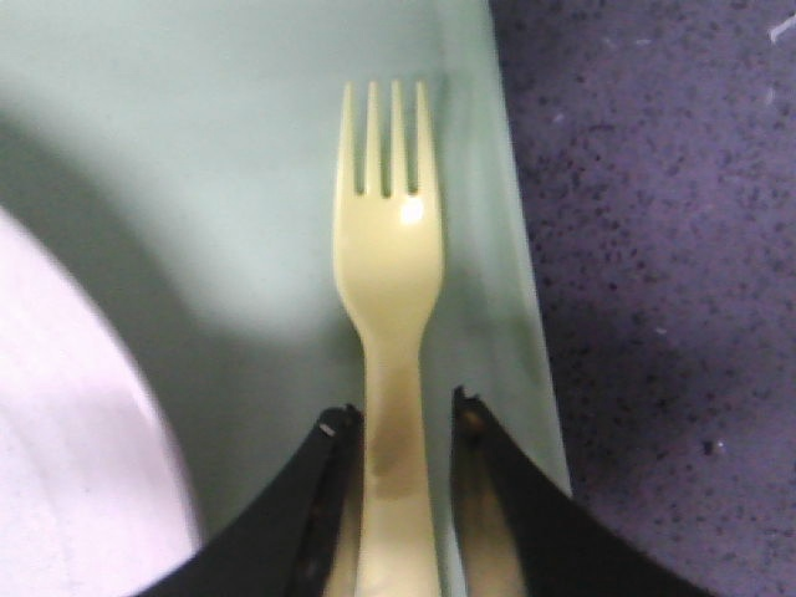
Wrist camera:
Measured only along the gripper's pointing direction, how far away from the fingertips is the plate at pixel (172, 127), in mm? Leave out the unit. 46
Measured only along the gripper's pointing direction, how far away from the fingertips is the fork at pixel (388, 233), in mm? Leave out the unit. 37
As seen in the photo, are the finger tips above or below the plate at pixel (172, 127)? Below.
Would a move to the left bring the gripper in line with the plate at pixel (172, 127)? Yes.
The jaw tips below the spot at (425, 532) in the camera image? No.
